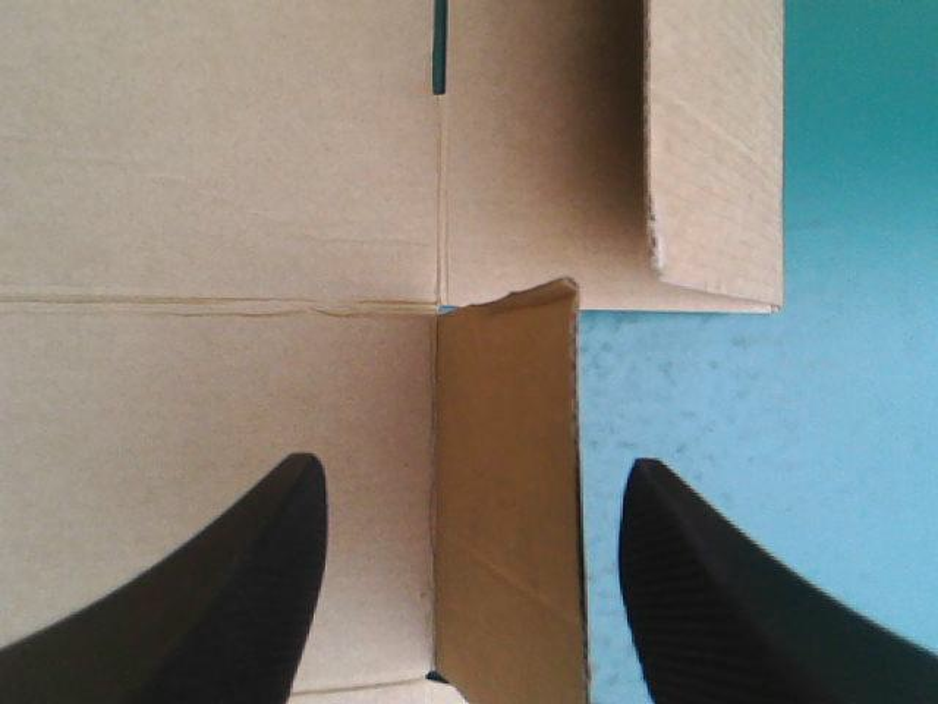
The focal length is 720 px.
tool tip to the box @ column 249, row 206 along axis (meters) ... 0.09
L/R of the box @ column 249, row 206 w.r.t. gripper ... left
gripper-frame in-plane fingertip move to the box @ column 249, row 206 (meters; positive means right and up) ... -0.06, 0.03
